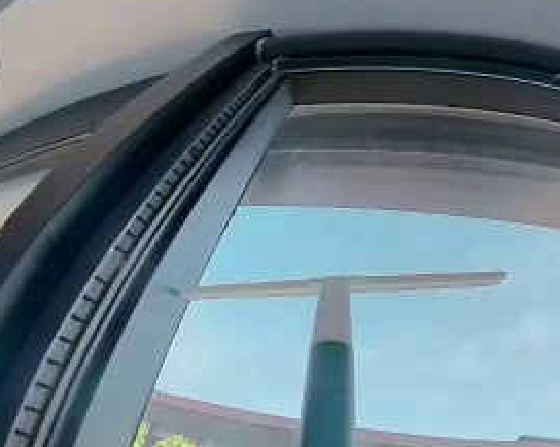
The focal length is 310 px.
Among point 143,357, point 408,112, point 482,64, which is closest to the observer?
point 143,357

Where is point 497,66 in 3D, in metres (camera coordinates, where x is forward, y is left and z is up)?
(0.349, -0.272, 0.222)

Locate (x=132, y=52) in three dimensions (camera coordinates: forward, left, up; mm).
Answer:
(617, 303, 360)

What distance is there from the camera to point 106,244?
198 millimetres

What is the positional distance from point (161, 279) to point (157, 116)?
0.493ft

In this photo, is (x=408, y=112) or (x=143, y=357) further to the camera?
(x=408, y=112)

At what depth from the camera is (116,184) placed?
23.4 centimetres

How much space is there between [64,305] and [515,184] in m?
0.549

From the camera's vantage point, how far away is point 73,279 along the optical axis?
0.595 feet

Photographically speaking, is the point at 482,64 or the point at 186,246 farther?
the point at 482,64

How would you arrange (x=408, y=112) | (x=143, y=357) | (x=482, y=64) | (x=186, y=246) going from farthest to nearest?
(x=408, y=112) → (x=482, y=64) → (x=186, y=246) → (x=143, y=357)

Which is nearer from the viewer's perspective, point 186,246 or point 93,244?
point 93,244

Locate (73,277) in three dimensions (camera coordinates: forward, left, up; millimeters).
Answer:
(183, 133, -28)

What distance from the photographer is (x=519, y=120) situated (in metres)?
0.422

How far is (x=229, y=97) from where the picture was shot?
1.169ft

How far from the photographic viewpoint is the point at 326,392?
0.105m

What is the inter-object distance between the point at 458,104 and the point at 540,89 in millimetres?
126

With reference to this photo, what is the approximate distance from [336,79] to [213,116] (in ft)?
0.773

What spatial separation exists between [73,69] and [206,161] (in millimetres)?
639

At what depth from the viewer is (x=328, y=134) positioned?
0.504 metres

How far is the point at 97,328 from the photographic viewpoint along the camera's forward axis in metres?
0.173

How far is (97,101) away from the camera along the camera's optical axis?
712mm

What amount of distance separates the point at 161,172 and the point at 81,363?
0.500ft
